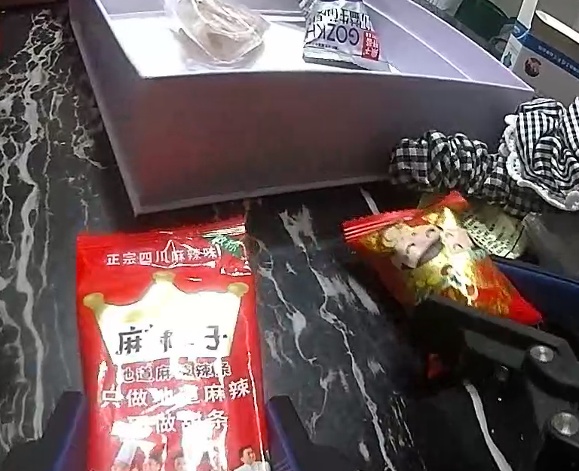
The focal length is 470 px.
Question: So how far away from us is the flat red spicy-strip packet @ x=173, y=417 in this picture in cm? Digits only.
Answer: 11

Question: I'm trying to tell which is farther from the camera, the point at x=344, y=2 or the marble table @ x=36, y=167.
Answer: point at x=344, y=2

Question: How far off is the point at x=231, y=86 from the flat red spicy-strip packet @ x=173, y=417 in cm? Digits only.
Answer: 11

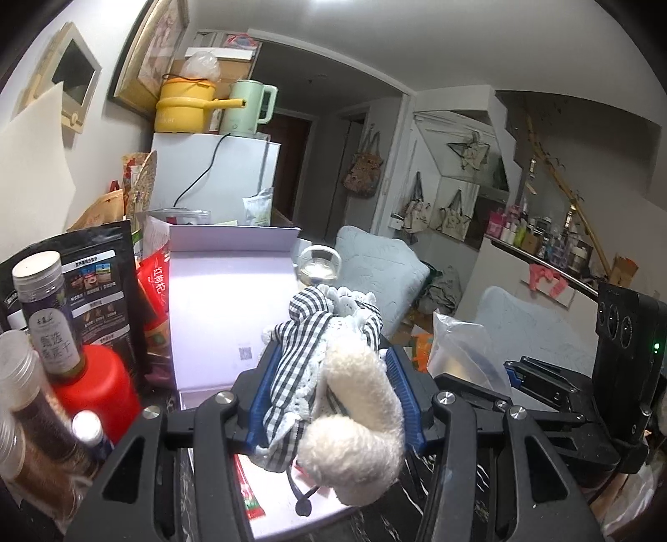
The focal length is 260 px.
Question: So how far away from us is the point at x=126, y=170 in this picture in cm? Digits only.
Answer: 49

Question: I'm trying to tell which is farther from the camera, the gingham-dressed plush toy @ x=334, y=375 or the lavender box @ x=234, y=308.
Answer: lavender box

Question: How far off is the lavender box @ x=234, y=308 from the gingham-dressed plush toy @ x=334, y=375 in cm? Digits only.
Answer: 34

